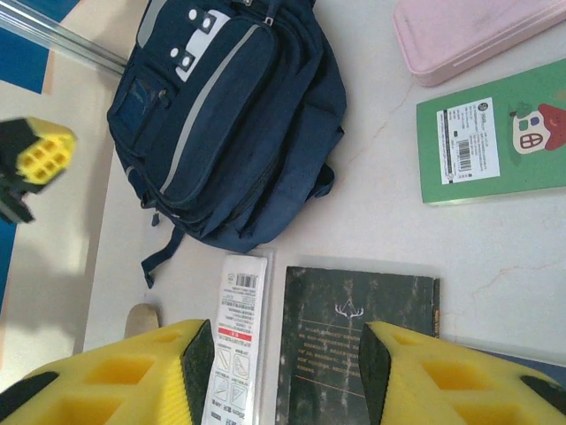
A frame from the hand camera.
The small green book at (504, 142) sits 25.6 cm from the camera.
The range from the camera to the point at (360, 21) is 37.9 cm.
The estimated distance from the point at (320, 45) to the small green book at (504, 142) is 19.6 cm.
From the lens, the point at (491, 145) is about 26.1 cm away.
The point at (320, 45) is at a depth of 35.1 cm.
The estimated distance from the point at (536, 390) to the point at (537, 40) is 30.9 cm.
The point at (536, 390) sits 5.9 cm from the camera.
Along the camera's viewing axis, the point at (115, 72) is 79.7 cm out.
